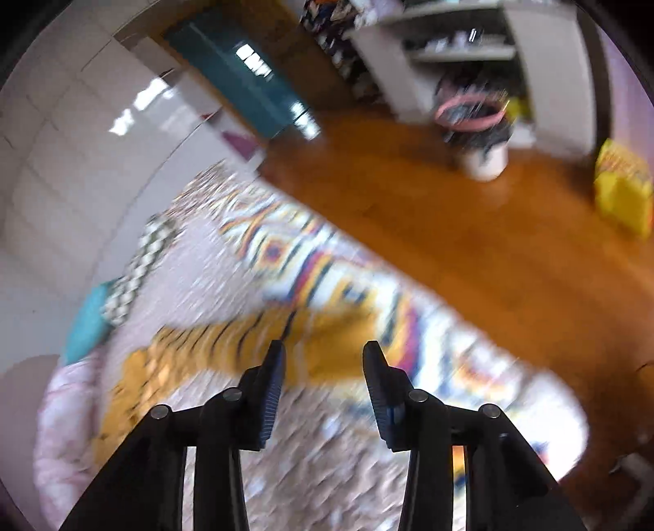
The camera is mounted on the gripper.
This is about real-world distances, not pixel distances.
How far are pixel (352, 110) and pixel (377, 181) from each other? Roughly is fine. Tell me briefly.
Just about 126cm.
How far are pixel (436, 363) and pixel (415, 297) from each other? Roughly is fine. Tell me briefly.
Just about 7cm.
How far are pixel (509, 235) and pixel (240, 84) from each other? Roughly is fine. Tell me briefly.
Just about 303cm.
At what distance from the camera does pixel (352, 110) appear? Roughly is fine. Tell me briefly.
185cm, roughly.
If I'm looking through this camera, how far away is pixel (509, 235)? Roughly is fine. Answer in a sentence.
It's about 63cm away.
How far is pixel (248, 152) from where the picture was taken? Roughly is fine. Tell me briefly.
Roughly 223cm from the viewpoint.
Along the viewing direction, how far away is pixel (415, 297)? Roughly is fine. Tell me briefly.
Somewhere near 22cm.
